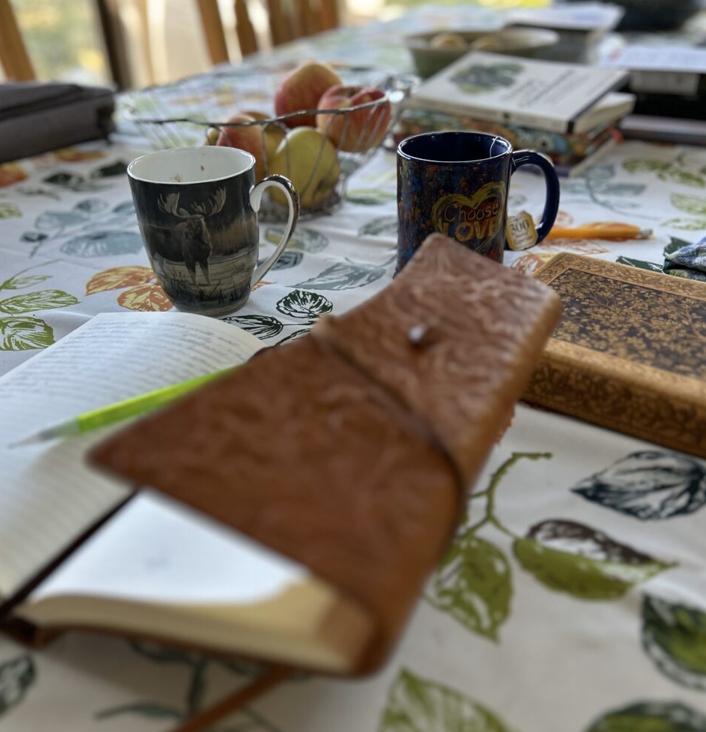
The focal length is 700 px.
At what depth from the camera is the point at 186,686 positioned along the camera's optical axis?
0.29 meters

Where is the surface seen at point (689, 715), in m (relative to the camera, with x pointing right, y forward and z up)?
(0.14, 0.28, -0.14)

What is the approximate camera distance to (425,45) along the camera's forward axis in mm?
1019

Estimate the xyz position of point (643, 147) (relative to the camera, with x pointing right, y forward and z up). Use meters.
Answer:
(0.38, 0.90, 0.28)

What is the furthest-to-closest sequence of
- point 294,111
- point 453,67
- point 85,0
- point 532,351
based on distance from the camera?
point 85,0 → point 453,67 → point 294,111 → point 532,351

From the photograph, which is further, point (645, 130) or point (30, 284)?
point (645, 130)

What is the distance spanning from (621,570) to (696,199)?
1.80 feet

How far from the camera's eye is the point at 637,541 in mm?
360

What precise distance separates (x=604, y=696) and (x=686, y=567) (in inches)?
3.6

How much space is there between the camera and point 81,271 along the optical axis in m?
0.65

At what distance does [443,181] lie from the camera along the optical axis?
518 mm

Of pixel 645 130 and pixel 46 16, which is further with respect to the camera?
pixel 46 16

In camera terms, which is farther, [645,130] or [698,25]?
[698,25]

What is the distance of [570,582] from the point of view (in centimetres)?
34

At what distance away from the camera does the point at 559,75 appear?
2.89 ft

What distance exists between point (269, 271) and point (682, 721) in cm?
46

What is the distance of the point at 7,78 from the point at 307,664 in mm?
1360

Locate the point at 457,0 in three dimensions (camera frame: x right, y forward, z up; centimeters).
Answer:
(50, 328, 173)

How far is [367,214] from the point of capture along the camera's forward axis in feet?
2.46

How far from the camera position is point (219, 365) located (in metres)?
0.44

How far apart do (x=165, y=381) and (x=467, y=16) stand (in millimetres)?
1476

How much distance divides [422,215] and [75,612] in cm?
37

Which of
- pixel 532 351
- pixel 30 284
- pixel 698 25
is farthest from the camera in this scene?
pixel 698 25
